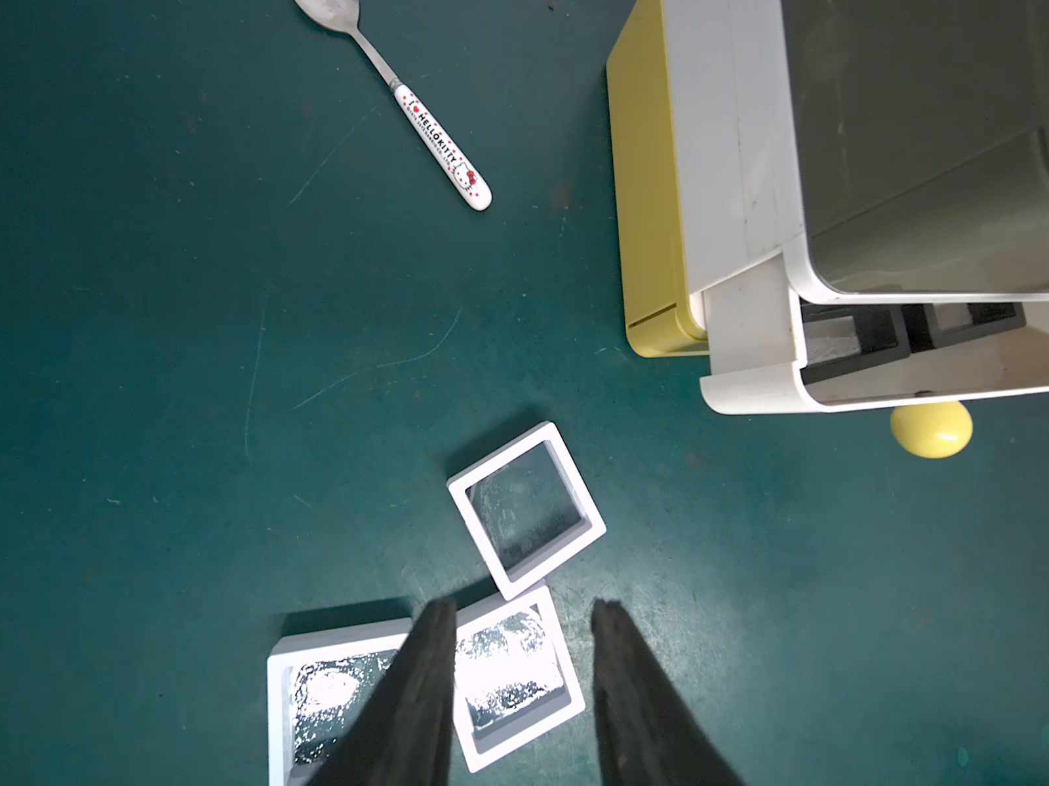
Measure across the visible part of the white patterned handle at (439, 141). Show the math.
Actual size ~ 8.4 cm
Edges: (399, 84), (486, 207)
Size in pixels = sqrt((486 - 399)**2 + (207 - 84)**2) = 151 px
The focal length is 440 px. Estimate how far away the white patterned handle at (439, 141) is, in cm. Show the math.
Distance = focal length * actual size / size in pixels = 440 * 8.4 / 151 = 24.5 cm
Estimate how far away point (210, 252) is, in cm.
23.7
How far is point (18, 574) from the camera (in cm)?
20.9
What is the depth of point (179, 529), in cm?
22.4
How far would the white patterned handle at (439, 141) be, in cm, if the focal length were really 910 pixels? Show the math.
Distance = focal length * actual size / size in pixels = 910 * 8.4 / 151 = 50.6 cm
